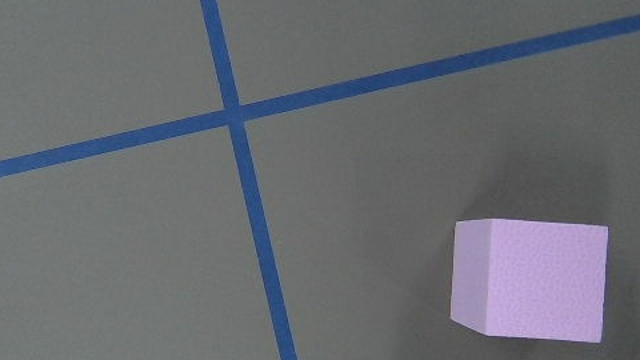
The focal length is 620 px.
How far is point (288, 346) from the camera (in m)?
0.386
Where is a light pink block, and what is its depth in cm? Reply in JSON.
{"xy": [531, 280], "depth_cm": 31.8}
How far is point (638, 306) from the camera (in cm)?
38.2
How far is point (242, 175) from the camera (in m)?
0.385
